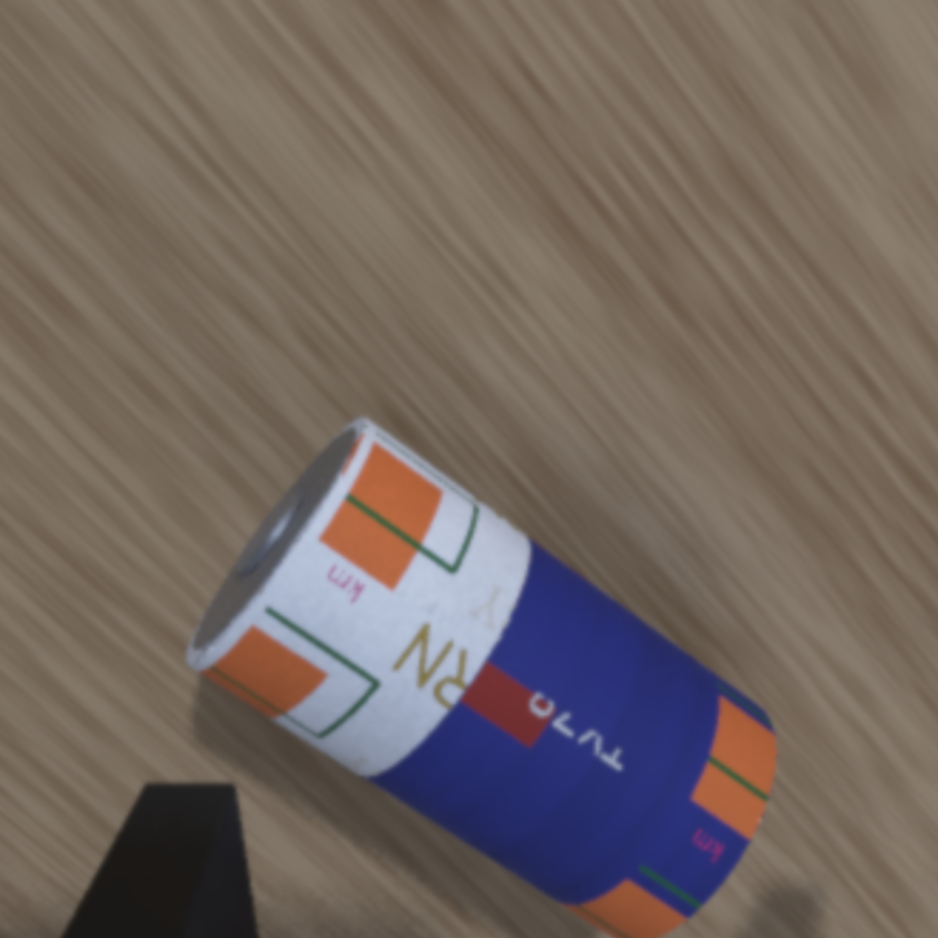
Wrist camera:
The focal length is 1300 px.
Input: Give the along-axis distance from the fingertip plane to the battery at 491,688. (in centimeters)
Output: 2 centimeters from the fingertips.
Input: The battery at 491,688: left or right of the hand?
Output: Hmm, left.
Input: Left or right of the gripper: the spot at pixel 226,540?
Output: Left, as far as I can tell.
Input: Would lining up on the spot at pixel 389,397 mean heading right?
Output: No.
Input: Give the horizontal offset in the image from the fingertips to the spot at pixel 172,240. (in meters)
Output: Maybe 0.05 meters left.
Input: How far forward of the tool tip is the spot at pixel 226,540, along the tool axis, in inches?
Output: Around 2 inches to go.
